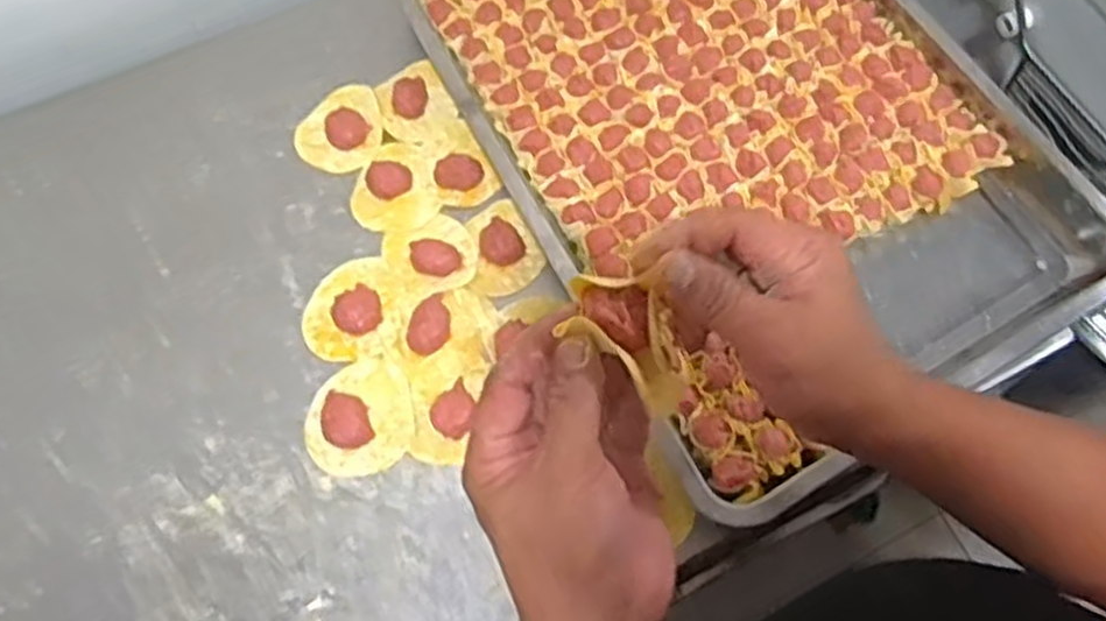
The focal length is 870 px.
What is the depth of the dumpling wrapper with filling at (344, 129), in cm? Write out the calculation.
Opposite edges: (293, 134), (384, 133)
Physical span ≈ 7.9 cm
Span in the image = √((384 − 293)² + (134 − 133)²) = 91 px
Depth = focal length × physical span / span in the image = 870 × 7.9 / 91 = 75.5 cm
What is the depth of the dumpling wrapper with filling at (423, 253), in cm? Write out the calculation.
Opposite edges: (381, 253), (478, 253)
Physical span ≈ 7.8 cm
Span in the image = 478 − 381 = 97 px
Depth = focal length × physical span / span in the image = 870 × 7.8 / 97 = 70.0 cm
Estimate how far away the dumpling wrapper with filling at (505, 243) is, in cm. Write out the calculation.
Opposite edges: (475, 215), (520, 291)
Physical span ≈ 7.2 cm
Span in the image = √((520 − 475)² + (291 − 215)²) = 88 px
Depth = focal length × physical span / span in the image = 870 × 7.2 / 88 = 71.2 cm
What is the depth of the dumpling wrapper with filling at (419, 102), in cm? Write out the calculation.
Opposite edges: (411, 64), (446, 139)
Physical span ≈ 7.3 cm
Span in the image = √((446 − 411)² + (139 − 64)²) = 83 px
Depth = focal length × physical span / span in the image = 870 × 7.3 / 83 = 76.5 cm
